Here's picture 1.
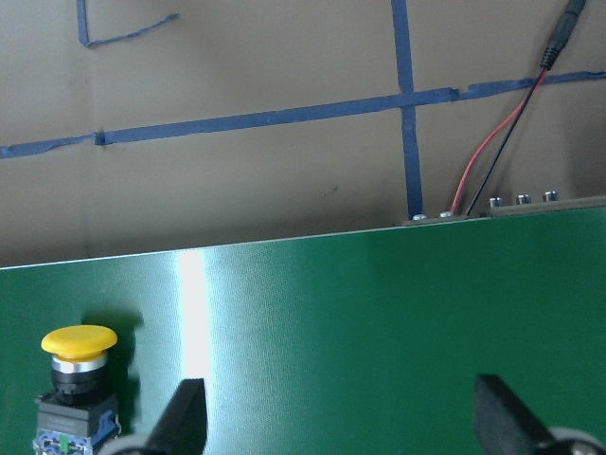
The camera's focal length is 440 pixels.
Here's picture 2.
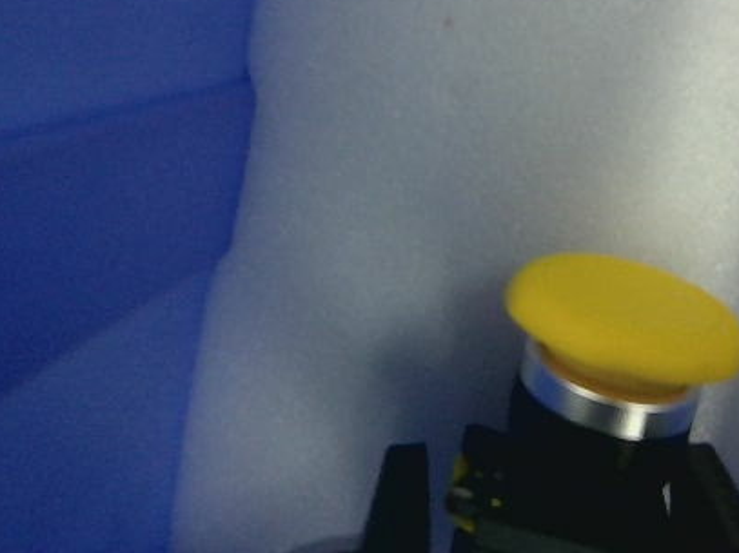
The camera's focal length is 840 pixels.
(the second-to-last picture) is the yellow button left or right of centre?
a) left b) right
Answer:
a
